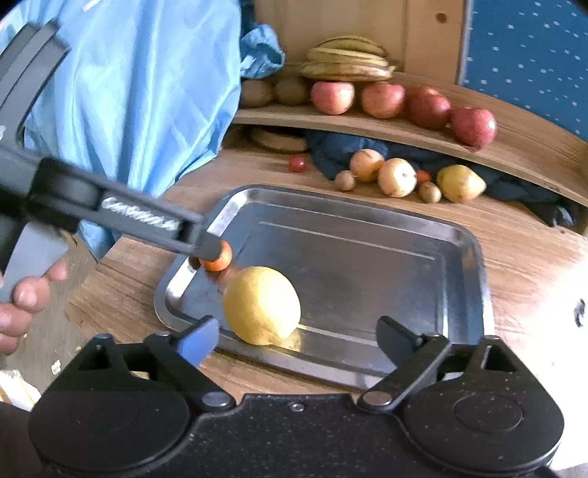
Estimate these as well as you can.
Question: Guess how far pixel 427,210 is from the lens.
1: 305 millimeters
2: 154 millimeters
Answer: 1

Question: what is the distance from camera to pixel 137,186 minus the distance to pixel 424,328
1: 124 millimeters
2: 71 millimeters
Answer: 1

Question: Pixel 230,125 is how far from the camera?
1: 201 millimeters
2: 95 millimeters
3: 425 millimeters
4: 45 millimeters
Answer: 3

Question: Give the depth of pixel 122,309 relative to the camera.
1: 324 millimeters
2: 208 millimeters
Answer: 2

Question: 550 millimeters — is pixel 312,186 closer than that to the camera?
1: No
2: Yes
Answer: 2

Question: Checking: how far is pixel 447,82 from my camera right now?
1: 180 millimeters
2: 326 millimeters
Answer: 2

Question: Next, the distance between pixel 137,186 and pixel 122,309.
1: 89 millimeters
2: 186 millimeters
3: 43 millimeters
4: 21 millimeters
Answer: 2

